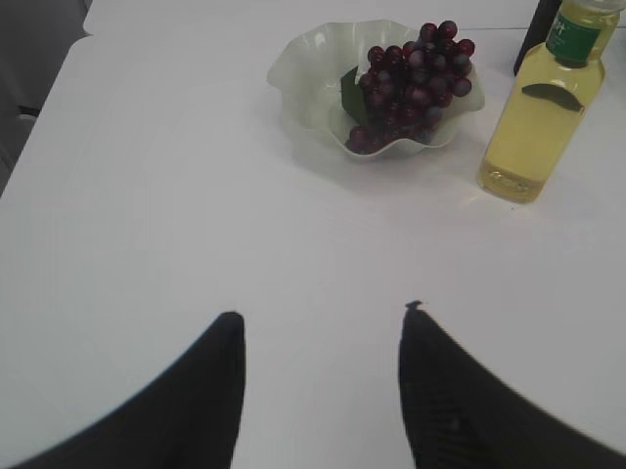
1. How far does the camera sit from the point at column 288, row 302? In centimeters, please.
Roughly 39.2 cm.
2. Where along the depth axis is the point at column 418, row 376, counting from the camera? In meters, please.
About 0.101 m.
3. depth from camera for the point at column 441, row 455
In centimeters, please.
Somewhere near 8.8 cm.
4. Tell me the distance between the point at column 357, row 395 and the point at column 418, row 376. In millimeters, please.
Approximately 263 mm.
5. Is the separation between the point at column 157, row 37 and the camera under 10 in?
no
